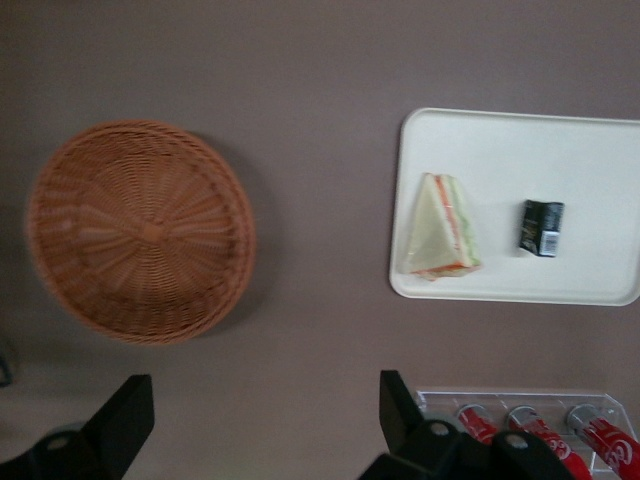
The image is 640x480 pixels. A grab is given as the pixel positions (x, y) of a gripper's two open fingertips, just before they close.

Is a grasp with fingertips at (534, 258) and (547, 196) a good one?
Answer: Yes

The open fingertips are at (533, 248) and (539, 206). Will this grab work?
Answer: No

